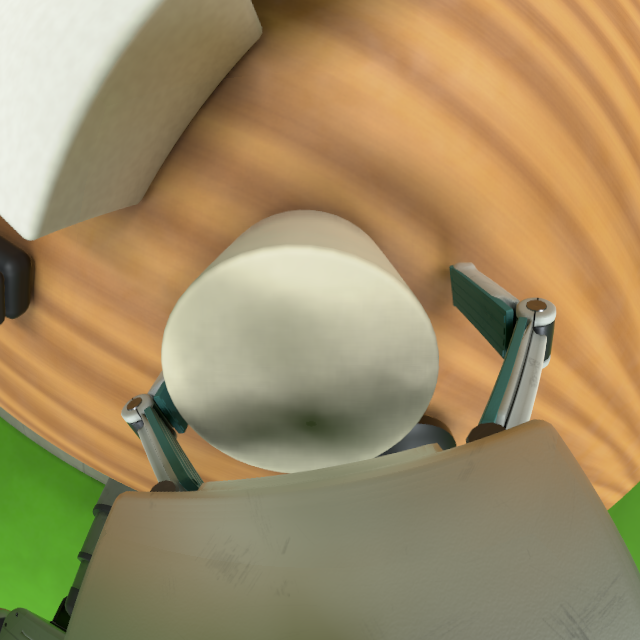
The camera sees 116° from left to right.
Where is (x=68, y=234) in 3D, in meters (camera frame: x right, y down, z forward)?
(-0.167, -0.057, 0.157)

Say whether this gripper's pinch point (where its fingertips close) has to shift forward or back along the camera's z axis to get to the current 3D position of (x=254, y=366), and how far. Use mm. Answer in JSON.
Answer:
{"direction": "back", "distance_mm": 77}

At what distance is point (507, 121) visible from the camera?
133 millimetres

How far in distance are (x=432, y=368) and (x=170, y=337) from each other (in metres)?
0.087

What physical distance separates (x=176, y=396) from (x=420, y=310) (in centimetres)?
8.9

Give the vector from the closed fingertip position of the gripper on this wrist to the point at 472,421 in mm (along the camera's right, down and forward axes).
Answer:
(126, 87, 63)

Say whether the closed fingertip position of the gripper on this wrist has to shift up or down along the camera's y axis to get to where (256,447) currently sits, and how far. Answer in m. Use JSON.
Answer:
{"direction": "down", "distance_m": 0.050}

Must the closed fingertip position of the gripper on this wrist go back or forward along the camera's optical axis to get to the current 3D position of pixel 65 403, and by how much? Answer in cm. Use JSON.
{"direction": "forward", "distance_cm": 5.4}

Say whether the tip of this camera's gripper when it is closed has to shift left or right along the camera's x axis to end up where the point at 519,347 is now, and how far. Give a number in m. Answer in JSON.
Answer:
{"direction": "right", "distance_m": 0.062}

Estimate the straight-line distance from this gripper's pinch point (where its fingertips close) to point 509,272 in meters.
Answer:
0.122

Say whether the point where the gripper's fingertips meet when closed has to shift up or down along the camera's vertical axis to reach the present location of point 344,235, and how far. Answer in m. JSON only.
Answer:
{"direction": "up", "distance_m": 0.029}

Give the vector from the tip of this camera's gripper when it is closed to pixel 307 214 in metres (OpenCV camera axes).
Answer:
(-0.008, -0.047, -0.034)

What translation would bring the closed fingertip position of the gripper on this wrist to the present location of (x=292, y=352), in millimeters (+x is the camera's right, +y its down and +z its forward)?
(-11, 11, -79)

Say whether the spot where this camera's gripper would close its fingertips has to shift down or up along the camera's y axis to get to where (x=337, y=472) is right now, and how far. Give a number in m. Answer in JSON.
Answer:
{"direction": "down", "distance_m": 0.031}

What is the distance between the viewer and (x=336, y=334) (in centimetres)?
9.1

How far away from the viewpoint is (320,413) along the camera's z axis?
0.105 metres

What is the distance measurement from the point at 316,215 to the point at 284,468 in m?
0.111

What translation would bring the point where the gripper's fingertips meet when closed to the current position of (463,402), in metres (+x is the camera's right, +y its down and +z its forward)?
(0.110, 0.066, 0.052)

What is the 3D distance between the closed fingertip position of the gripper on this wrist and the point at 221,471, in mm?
191

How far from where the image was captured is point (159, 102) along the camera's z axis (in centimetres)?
9.3
